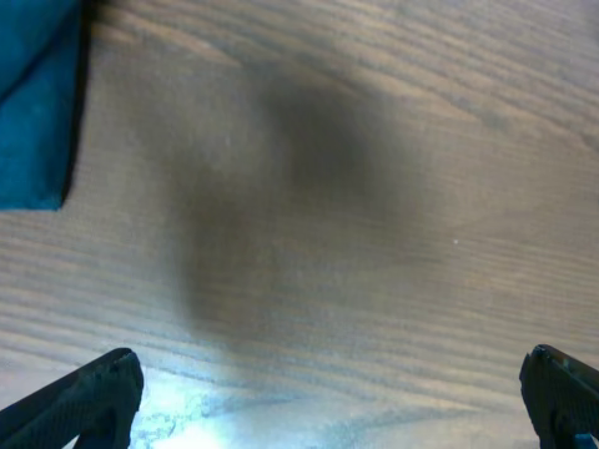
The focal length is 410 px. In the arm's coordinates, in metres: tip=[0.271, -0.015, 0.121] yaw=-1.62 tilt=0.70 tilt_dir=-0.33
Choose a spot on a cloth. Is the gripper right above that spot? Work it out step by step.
Cloth: at (4, 41)
Where the gripper would land: (277, 335)
Offset right in the image: about -0.121 m
Offset up in the image: about 0.119 m
Image right, in the arm's axes = (cos(yaw), sin(yaw)) = (cos(-1.62), sin(-1.62)) = (-0.049, -0.999)
Image up, in the arm's axes = (-sin(yaw), cos(yaw)) = (0.999, -0.049)
Move = offset right * image right + offset up * image up = -0.121 * (-0.049, -0.999) + 0.119 * (0.999, -0.049) = (0.125, 0.115) m
Goal = tip + move = (0.271, -0.015) + (0.125, 0.115) = (0.396, 0.100) m
Distance to move = sqrt(0.125^2 + 0.115^2) = 0.170 m
Lined up (within 0.02 m)? 0.170 >= 0.02, so no
